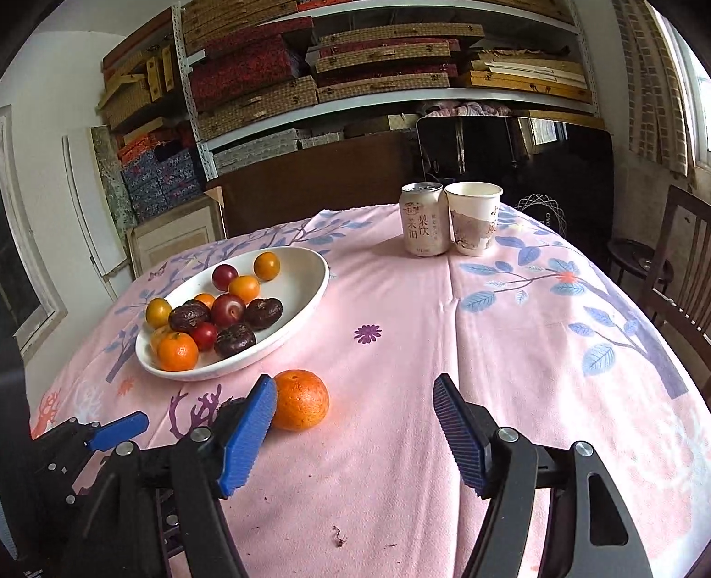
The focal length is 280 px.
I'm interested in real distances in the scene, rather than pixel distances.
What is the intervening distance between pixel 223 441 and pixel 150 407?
0.236m

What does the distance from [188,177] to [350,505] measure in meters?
1.488

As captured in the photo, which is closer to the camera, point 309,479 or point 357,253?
point 309,479

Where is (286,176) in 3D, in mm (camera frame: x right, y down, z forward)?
(-283, -470, 1086)

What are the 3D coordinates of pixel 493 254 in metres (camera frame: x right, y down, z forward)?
(0.175, -0.045, 0.328)

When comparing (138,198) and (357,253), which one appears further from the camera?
(138,198)

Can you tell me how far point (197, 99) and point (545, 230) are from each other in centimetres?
127.4

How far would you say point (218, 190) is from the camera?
3.560ft

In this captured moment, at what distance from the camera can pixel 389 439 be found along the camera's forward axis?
0.166m

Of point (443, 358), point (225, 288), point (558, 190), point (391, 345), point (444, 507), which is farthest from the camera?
point (558, 190)

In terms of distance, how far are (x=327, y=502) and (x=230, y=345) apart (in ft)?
0.528

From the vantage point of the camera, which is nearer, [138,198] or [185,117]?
[138,198]

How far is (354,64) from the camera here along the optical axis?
84.7 cm

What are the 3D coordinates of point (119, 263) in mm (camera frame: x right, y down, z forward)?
(-1286, -161, 1141)

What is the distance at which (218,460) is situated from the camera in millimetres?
64

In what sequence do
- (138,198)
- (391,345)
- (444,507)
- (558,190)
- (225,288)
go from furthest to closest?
1. (138,198)
2. (558,190)
3. (225,288)
4. (391,345)
5. (444,507)

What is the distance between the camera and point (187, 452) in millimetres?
61

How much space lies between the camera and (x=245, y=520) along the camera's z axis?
0.123 meters

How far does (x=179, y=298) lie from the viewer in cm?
36.1

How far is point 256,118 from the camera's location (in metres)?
0.962

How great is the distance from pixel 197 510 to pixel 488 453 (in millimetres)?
79

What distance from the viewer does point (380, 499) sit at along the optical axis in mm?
130

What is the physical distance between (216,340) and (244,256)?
0.201m
